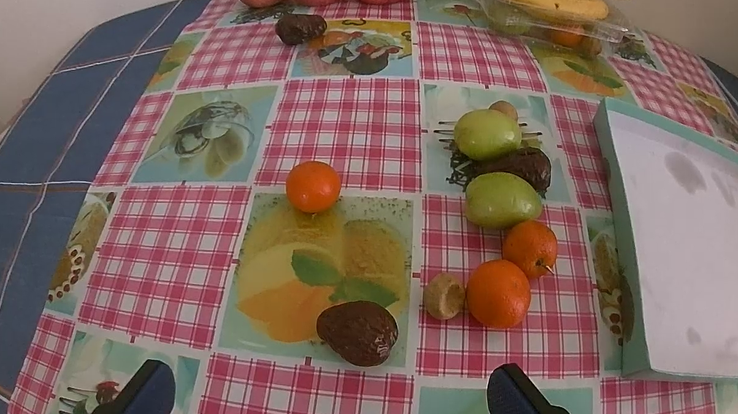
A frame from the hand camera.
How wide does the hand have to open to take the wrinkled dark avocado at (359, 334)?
4.1 cm.
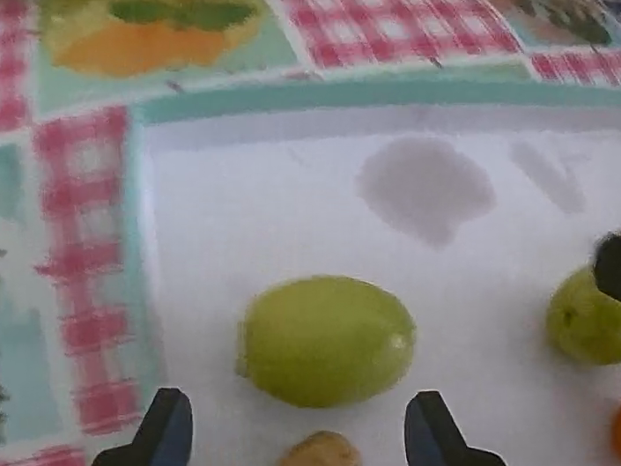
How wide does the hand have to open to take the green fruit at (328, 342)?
5.0 cm.
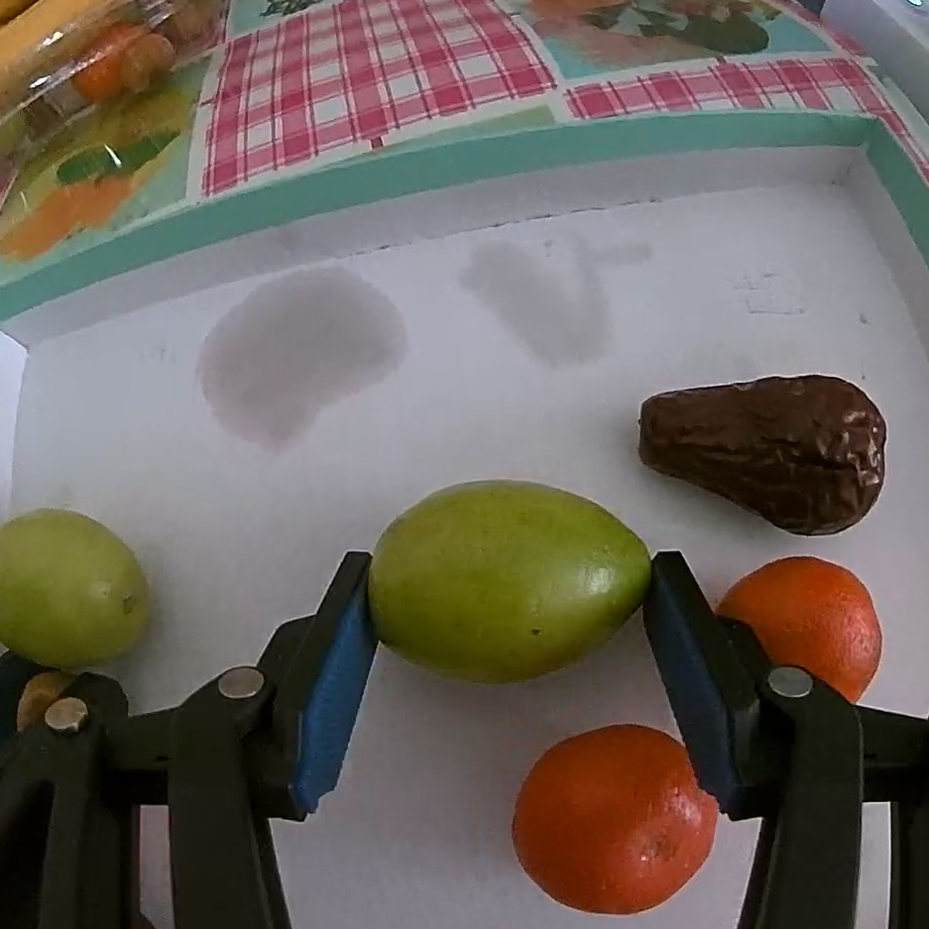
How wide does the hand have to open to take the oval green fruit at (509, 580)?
5.0 cm.
